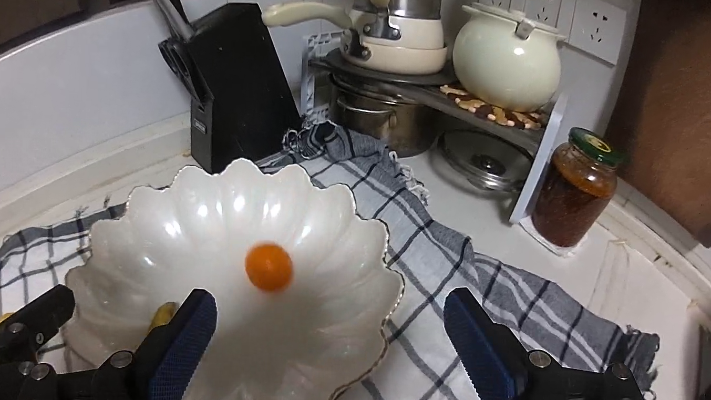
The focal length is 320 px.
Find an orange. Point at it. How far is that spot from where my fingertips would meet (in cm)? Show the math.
Where the fingertips would meet: pixel (332, 290), depth ≈ 12.9 cm
Orange: pixel (267, 261), depth ≈ 29.3 cm
Forward = object depth − fingertip depth = 29.3 − 12.9 = 16.4 cm
Right of the fingertips ≈ -5.8 cm
Down from the fingertips ≈ 1.9 cm
Straight-line distance = √(forward² + right² + down²) = √(16.4² + (-5.8)² + 1.9²) = 17.5 cm
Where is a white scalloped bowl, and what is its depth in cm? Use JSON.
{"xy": [282, 354], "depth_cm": 24.6}
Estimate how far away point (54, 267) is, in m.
0.286
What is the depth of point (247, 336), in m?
0.258
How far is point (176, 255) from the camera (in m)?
0.317
